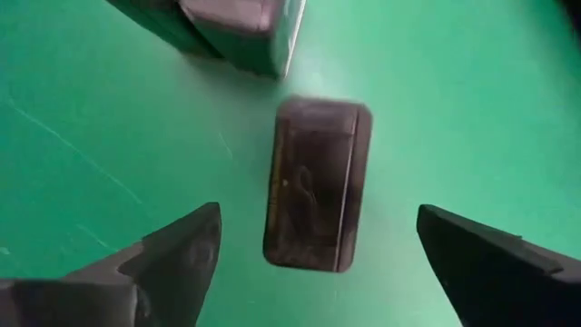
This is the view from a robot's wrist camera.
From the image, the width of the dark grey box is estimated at 3.1cm.
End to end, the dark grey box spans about 5.7cm.
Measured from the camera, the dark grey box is 9.6cm away.
